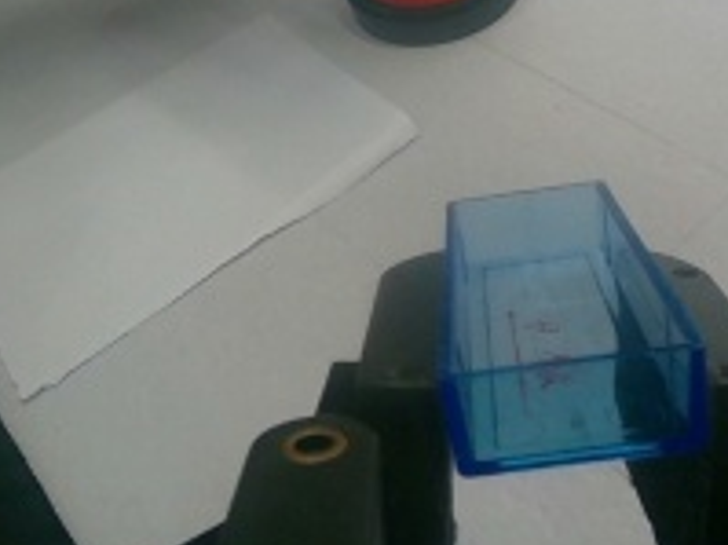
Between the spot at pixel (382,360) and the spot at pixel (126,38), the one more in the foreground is the spot at pixel (382,360).
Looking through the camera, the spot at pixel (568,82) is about 26.5cm away.
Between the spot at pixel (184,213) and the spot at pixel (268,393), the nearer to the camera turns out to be the spot at pixel (268,393).
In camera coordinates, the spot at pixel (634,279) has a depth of 9.0cm.
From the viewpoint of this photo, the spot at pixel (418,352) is 8.4cm away.
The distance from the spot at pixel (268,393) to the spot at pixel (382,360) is 14.5cm.
